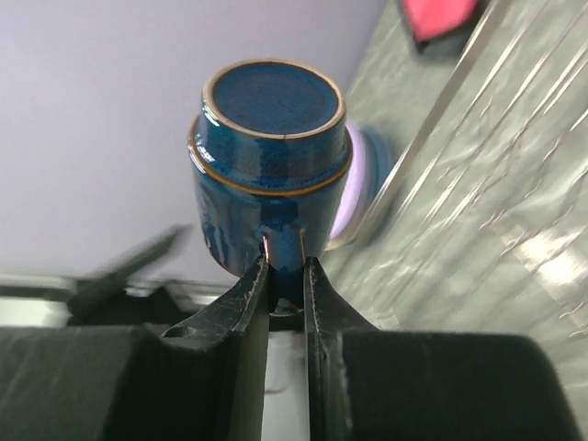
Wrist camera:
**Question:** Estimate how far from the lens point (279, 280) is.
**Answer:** 13.0 centimetres

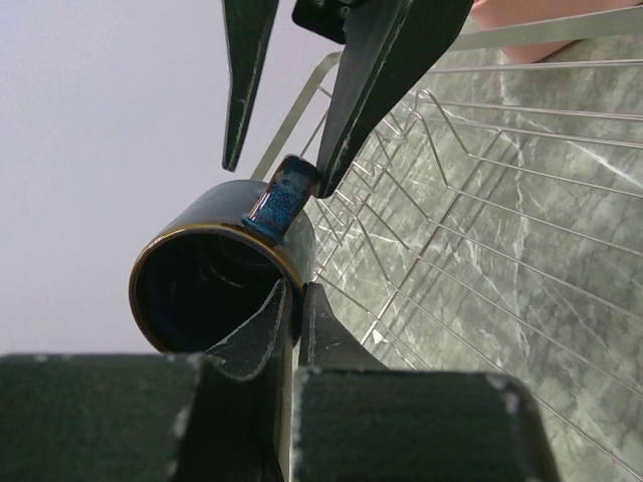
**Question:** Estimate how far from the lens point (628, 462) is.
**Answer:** 18.8 centimetres

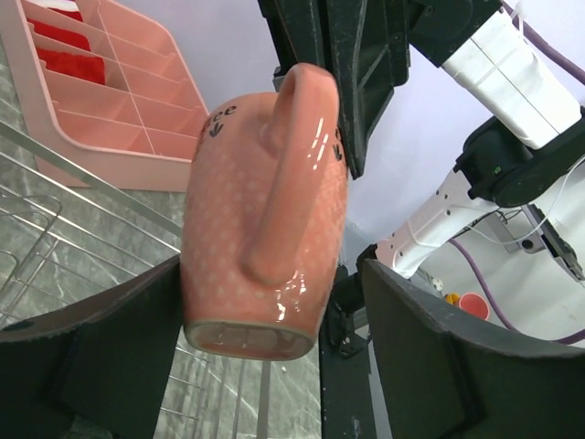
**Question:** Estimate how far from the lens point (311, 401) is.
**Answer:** 50.6 centimetres

